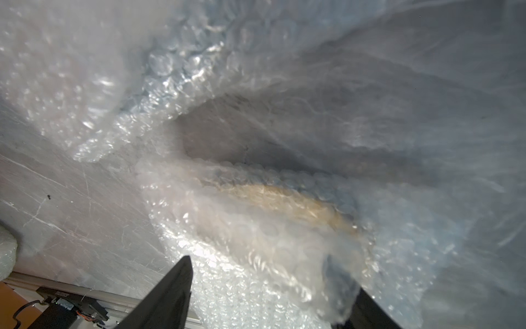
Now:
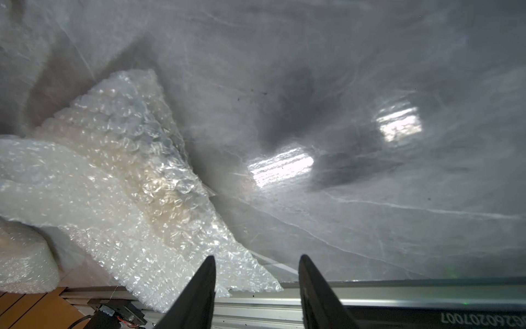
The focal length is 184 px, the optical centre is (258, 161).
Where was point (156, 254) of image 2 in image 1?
hidden
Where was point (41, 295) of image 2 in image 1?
out of view
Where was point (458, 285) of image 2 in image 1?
out of view
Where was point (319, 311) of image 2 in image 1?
on the gripper
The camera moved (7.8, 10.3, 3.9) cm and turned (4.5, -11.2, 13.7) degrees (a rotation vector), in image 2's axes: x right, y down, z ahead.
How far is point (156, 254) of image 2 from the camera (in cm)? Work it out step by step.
Match in image 1: hidden, so can't triangulate
Depth by eye ≈ 17.1 cm
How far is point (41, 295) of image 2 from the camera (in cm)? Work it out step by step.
Match in image 1: out of view, so can't triangulate
Depth by eye ≈ 54.5 cm
